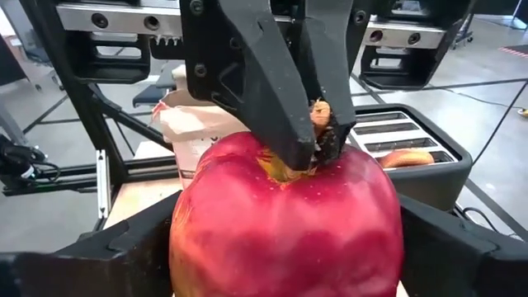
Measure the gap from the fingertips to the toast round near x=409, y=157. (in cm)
41.7cm.
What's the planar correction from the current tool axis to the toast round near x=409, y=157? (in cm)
Right: 23.9cm, down: 11.3cm.
